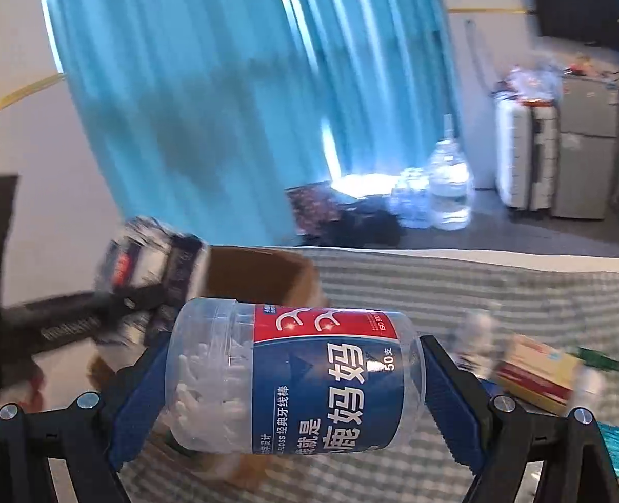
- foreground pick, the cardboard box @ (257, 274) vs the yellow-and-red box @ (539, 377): yellow-and-red box
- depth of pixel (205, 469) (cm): 21.5
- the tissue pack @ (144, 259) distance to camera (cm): 20.9
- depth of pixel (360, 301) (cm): 48.4
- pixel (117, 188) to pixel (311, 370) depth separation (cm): 68.9
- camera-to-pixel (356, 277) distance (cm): 51.4
